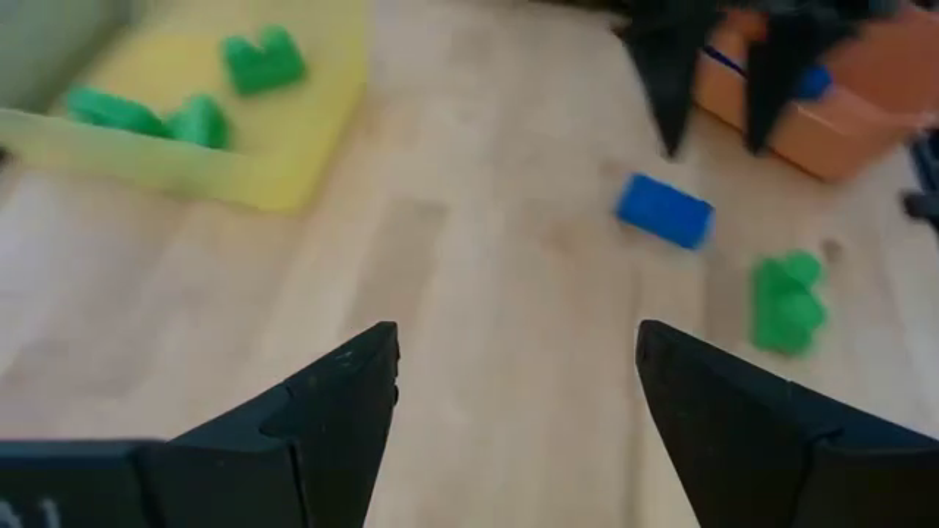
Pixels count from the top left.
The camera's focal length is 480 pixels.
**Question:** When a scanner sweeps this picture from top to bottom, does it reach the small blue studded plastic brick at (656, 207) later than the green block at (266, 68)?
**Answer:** yes

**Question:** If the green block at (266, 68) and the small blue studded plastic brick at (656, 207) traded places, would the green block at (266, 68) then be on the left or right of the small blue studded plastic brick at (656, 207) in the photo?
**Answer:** right

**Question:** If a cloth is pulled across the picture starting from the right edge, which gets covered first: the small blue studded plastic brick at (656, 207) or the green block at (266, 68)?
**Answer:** the small blue studded plastic brick

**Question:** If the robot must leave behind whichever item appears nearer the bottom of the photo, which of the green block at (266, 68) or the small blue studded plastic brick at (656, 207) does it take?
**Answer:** the green block

